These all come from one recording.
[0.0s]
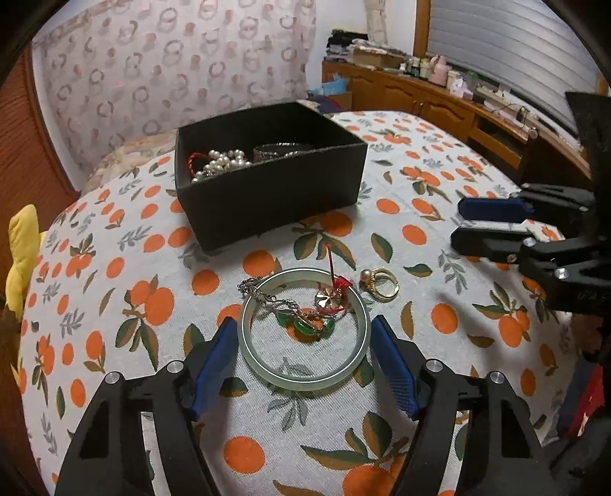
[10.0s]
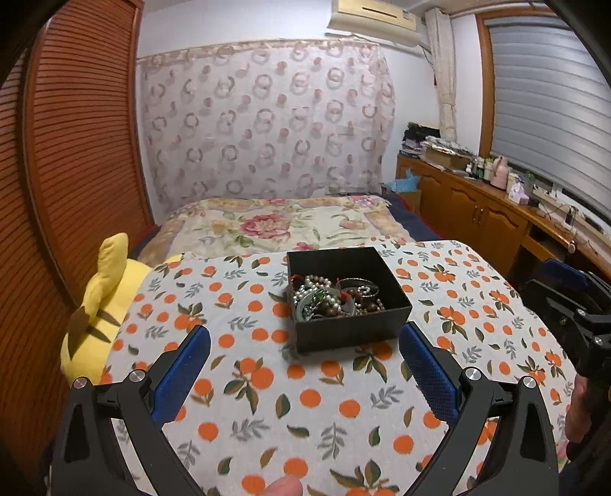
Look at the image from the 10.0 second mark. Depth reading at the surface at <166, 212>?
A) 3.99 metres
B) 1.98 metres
B)
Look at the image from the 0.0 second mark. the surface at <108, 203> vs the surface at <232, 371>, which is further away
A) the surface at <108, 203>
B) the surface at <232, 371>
A)
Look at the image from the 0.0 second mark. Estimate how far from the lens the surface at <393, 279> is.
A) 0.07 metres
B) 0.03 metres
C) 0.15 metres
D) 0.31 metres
C)
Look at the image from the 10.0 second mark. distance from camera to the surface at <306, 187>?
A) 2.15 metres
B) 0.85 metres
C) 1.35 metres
A)
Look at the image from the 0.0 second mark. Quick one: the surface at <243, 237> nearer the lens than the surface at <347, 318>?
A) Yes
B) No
B)
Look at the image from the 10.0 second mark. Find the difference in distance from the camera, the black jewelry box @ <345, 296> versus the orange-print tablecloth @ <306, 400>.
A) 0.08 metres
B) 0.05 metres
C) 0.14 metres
A)
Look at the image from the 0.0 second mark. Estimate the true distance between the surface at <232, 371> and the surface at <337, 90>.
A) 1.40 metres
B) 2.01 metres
B)
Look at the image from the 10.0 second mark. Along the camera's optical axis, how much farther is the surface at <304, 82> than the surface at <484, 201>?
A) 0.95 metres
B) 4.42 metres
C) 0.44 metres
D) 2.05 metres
C)
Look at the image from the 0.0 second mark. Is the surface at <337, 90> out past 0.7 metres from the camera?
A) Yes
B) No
A)
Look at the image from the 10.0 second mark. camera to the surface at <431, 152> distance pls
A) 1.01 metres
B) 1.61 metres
B)
